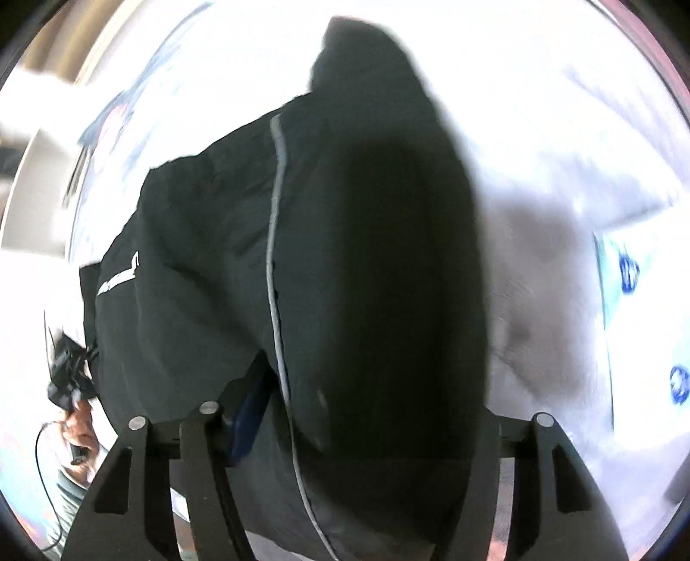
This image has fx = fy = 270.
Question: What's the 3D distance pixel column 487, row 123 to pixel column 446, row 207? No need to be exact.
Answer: 5 in

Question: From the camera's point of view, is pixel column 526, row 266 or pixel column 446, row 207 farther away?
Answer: pixel column 526, row 266

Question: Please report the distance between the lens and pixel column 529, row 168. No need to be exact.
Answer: 5 in

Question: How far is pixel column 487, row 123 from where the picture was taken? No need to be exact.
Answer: 6 in

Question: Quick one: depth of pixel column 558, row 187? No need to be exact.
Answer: 5 in

